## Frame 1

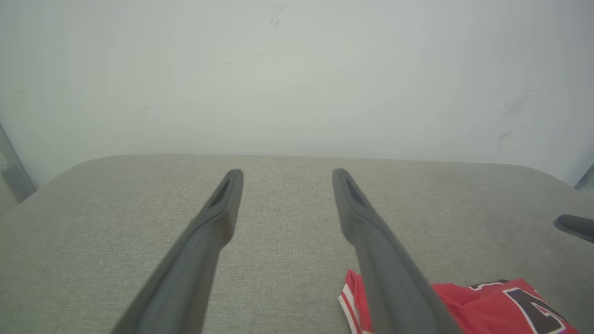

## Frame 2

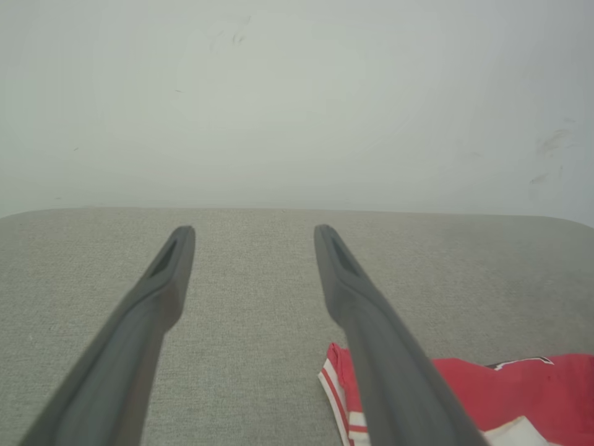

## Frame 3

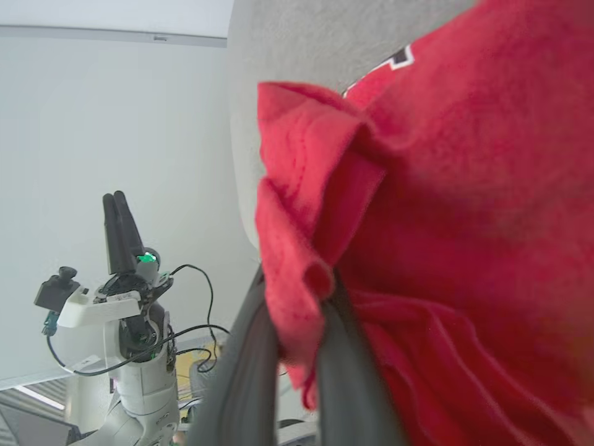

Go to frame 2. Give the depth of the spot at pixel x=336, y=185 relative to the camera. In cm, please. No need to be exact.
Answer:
70cm
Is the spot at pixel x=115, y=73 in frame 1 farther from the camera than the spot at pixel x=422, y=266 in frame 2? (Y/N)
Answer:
Y
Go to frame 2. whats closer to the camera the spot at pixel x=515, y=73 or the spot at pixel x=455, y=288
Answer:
The spot at pixel x=455, y=288
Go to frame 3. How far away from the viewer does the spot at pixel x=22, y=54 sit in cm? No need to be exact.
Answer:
65cm
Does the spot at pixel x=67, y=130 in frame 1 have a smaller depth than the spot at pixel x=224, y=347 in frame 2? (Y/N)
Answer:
N
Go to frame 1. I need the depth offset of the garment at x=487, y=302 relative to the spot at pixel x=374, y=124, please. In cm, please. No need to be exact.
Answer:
-45cm
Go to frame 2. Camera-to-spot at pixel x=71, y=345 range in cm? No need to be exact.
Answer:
24cm
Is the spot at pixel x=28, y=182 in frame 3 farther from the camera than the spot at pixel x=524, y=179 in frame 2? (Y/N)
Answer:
N
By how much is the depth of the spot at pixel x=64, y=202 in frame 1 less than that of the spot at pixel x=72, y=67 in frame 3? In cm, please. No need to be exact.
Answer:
38cm
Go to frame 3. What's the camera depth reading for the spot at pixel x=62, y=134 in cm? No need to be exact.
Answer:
69cm
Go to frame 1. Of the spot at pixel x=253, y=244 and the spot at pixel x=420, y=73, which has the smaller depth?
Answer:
The spot at pixel x=253, y=244
